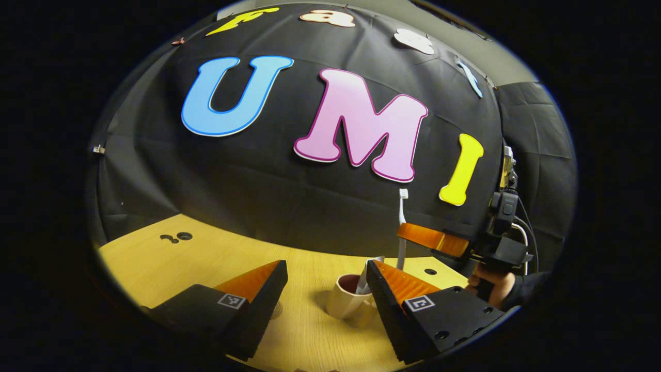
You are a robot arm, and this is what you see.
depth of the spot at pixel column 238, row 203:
43 cm
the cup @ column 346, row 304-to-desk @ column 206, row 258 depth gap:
8 cm
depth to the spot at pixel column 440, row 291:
7 cm
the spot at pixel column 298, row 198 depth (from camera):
44 cm
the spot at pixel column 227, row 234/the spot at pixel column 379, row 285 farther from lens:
The spot at pixel column 227, row 234
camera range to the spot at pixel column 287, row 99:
36 cm
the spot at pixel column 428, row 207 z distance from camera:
50 cm
